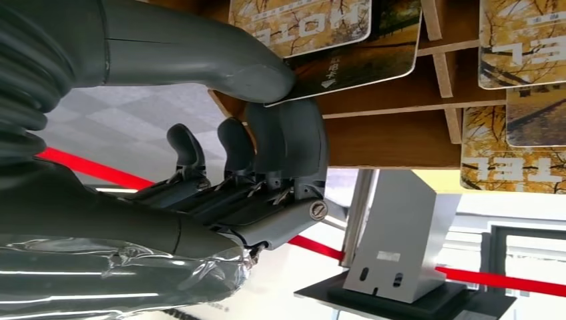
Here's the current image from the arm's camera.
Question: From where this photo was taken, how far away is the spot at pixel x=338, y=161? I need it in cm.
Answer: Judging by eye, the spot at pixel x=338, y=161 is 14.0 centimetres from the camera.

